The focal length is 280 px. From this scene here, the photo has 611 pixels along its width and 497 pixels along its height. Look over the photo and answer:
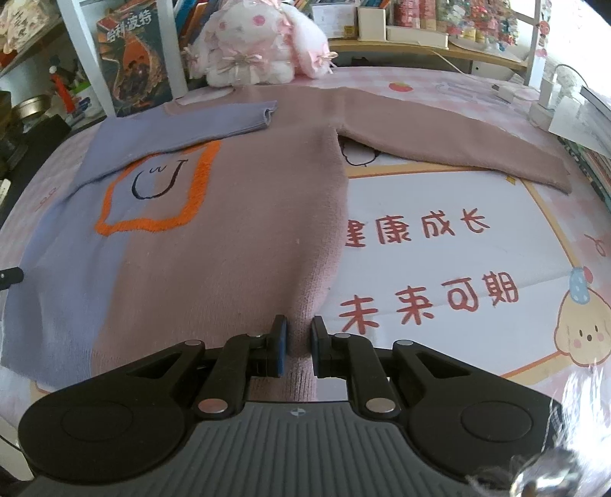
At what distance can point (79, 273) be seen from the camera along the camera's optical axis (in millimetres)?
211

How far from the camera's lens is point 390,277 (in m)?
0.185

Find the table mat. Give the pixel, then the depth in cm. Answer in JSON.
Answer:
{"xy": [451, 244], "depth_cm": 19.3}

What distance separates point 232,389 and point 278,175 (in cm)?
20.9

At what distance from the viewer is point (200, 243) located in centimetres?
19.5

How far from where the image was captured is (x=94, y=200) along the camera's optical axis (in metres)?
0.278

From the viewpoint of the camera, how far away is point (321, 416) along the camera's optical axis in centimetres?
5.4

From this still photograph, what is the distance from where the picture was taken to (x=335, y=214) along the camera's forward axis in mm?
206

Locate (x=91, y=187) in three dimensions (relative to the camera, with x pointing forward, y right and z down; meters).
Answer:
(0.297, -0.268, -0.088)

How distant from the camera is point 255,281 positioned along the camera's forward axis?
0.169m

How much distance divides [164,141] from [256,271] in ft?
0.829

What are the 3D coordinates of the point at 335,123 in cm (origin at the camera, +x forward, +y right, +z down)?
(27.8, 4.3, -13.9)

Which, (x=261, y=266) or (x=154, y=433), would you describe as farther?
(x=261, y=266)

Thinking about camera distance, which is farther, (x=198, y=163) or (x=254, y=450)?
(x=198, y=163)

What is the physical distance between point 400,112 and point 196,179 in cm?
24.5

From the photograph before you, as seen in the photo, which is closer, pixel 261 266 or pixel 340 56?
pixel 261 266

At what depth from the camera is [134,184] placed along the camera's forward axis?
27.6cm

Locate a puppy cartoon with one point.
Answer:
(584, 328)

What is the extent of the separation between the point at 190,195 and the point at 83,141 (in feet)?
1.450
